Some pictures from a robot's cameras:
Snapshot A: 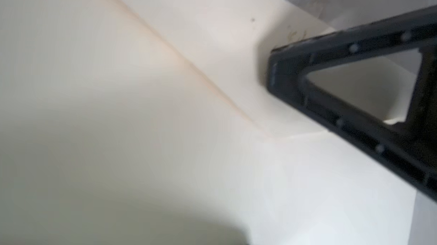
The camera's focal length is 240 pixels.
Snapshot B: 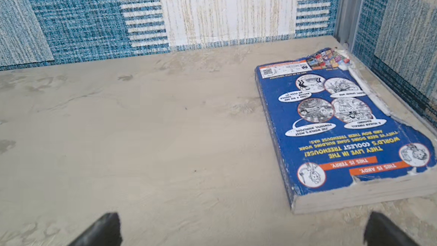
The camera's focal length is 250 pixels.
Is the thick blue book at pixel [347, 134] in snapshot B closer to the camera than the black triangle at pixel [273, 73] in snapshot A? No
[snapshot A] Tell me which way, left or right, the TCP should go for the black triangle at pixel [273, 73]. Right
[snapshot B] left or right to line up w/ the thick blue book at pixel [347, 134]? Right
